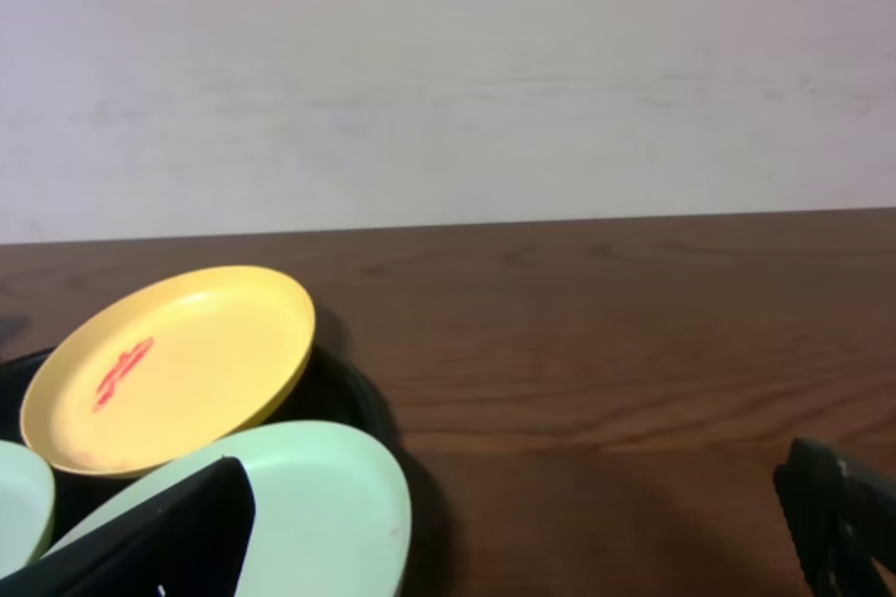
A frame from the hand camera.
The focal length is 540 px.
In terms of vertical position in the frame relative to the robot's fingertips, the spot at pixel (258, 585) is further down.
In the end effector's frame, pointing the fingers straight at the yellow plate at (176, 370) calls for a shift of 9.1 in left and 5.2 in down.
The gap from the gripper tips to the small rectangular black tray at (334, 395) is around 12.1 in.
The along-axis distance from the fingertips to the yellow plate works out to 9.7 in.
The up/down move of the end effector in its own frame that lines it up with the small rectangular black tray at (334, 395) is 5.9 in down.
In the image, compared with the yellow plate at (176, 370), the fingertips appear lower.
